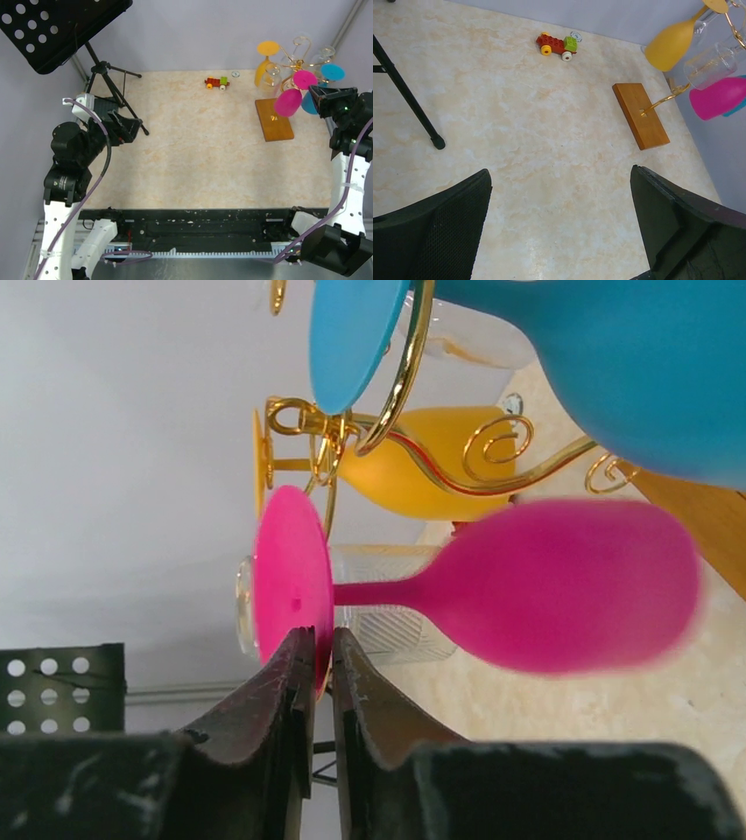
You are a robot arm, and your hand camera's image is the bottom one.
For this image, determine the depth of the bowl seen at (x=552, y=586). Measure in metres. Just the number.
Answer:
0.175
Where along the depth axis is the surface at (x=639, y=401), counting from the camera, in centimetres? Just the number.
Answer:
14.8
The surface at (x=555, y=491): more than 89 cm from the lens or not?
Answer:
Nope.
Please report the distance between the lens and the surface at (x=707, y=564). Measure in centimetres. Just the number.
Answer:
39.8
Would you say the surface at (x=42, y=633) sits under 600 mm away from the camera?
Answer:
Nope.
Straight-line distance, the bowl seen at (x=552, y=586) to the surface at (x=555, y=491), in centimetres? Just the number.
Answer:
40.0
